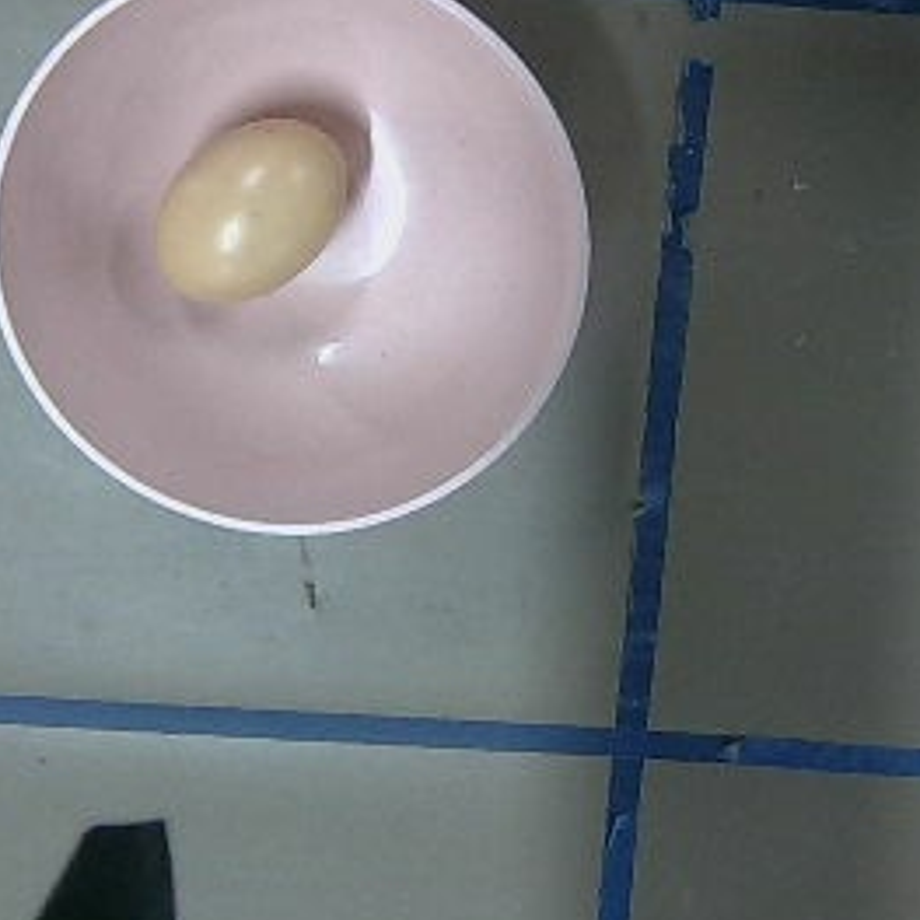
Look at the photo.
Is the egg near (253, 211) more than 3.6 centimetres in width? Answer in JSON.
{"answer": true}
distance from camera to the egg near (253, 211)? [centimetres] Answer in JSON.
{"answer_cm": 43.2}
